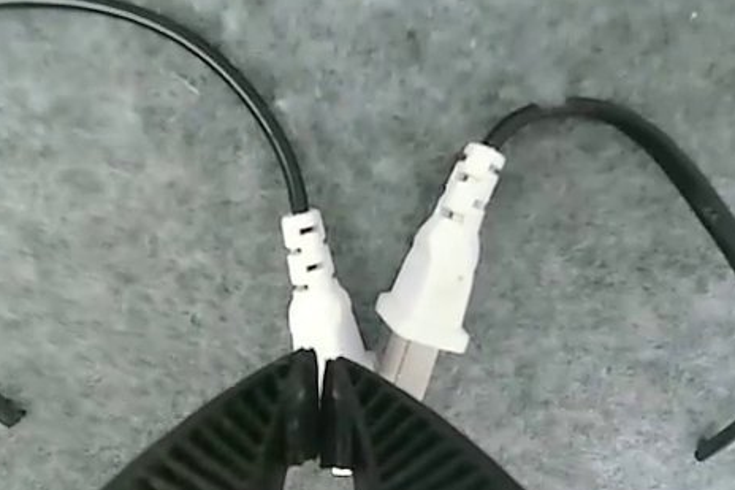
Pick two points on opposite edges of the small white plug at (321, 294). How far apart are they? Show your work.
Actual span ≈ 1.1 cm
Endpoints: (291, 306), (343, 287)
Span in the image = √((343 − 291)² + (306 − 287)²) = 55 px
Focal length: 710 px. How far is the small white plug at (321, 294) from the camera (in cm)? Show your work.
Distance = focal length × actual span / span in the image = 710 × 1.1 / 55 = 14.2 cm
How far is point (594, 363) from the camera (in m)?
0.16
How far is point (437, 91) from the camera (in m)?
0.14
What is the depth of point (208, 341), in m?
0.15
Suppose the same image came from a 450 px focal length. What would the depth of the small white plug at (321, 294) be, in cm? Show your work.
Distance = focal length × actual span / span in the image = 450 × 1.1 / 55 = 9.0 cm
